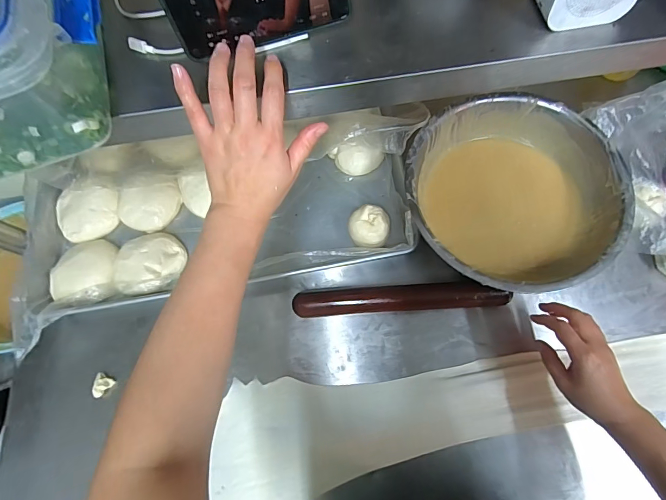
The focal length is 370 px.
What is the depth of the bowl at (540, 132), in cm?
58.2
